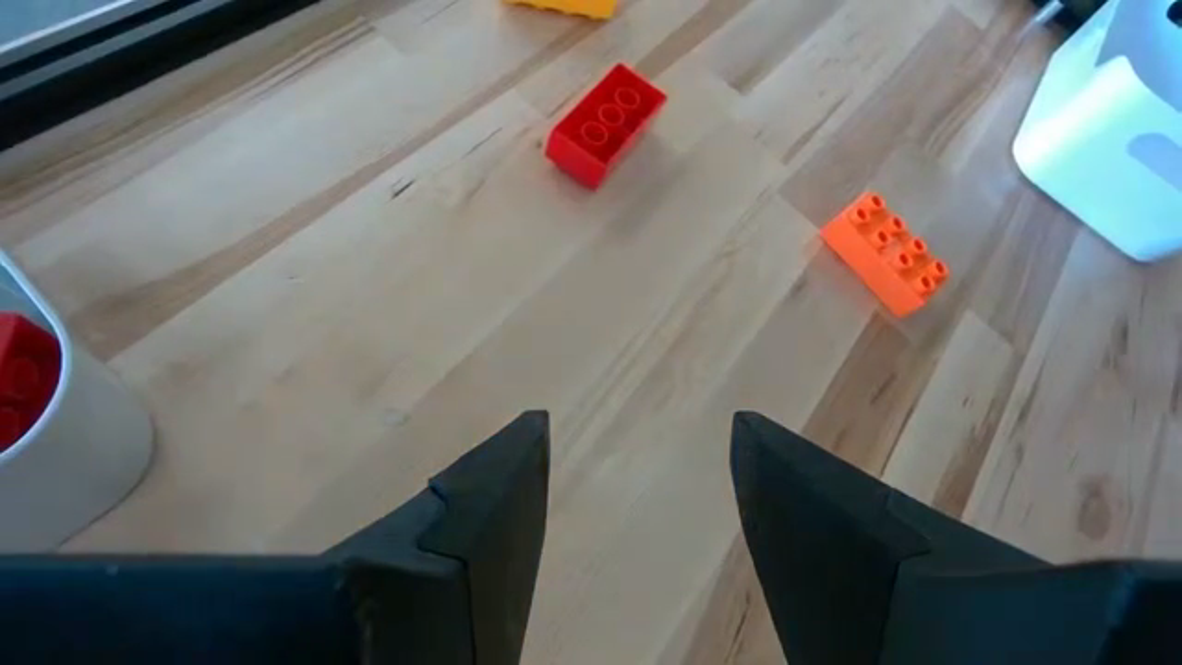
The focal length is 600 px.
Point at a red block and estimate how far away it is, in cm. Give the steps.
Location: (604, 126)
Endpoints: (576, 103), (627, 143)
Size in the image = sqrt((627 - 576)**2 + (143 - 103)**2) = 65 px
Physical size ~ 3.2 cm
Distance from the camera = focal length * physical size / size in the image = 600 * 3.2 / 65 = 29.5 cm
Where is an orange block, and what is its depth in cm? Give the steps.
Location: (887, 253)
Endpoints: (843, 208), (926, 298)
Size in the image = sqrt((926 - 843)**2 + (298 - 208)**2) = 122 px
Physical size ~ 6.3 cm
Distance from the camera = focal length * physical size / size in the image = 600 * 6.3 / 122 = 31.0 cm
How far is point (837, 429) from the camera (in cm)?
28.8
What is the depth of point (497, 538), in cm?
6.5
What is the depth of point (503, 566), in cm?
6.7
